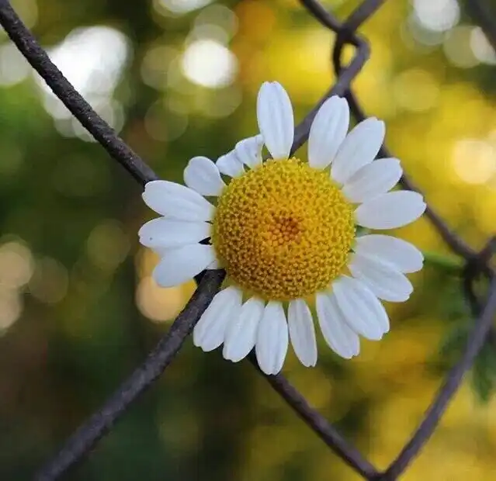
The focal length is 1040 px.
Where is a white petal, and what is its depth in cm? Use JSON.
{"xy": [275, 119], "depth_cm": 11.7}
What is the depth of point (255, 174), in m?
0.12
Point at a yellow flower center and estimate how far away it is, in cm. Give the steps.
Location: (283, 230)
Opposite edges: (212, 242), (353, 219)
Size in pixels = √((353 - 212)² + (242 - 219)²) = 143 px
Physical size ≈ 1.6 cm
Depth = focal length · physical size / size in pixels = 1040 · 1.6 / 143 = 11.6 cm
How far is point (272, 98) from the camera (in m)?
0.12
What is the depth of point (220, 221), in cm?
11.6
